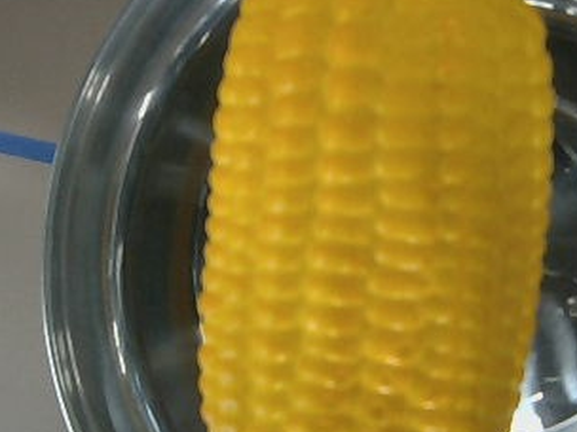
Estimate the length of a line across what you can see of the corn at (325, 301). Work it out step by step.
Physical size ≈ 4.8 cm
Opposite edges: (202, 291), (533, 318)
Apparent size = √((533 - 202)² + (318 - 291)²) = 332 px
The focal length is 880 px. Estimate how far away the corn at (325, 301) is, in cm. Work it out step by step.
Distance = focal length · physical size / apparent size = 880 · 4.8 / 332 = 12.7 cm
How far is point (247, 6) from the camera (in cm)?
12.9
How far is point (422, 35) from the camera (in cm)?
11.9
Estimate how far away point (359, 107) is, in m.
0.118
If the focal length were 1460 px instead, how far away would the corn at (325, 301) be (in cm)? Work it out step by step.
Distance = focal length · physical size / apparent size = 1460 · 4.8 / 332 = 21.1 cm
